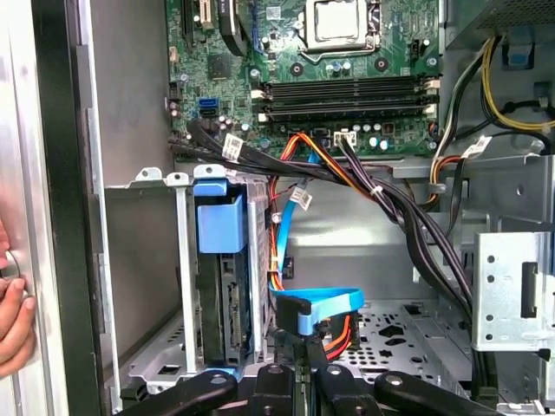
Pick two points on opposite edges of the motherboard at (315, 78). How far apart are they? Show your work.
Physical size ~ 24.0 cm
Edges: (170, 78), (438, 78)
Apparent size = 438 - 170 = 268 px
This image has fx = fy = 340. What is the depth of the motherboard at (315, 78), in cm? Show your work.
Distance from the camera = focal length * physical size / apparent size = 340 * 24.0 / 268 = 30.4 cm
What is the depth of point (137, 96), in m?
0.27
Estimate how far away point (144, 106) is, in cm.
27.6
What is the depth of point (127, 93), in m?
0.25
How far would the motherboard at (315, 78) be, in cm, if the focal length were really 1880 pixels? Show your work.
Distance from the camera = focal length * physical size / apparent size = 1880 * 24.0 / 268 = 168.4 cm
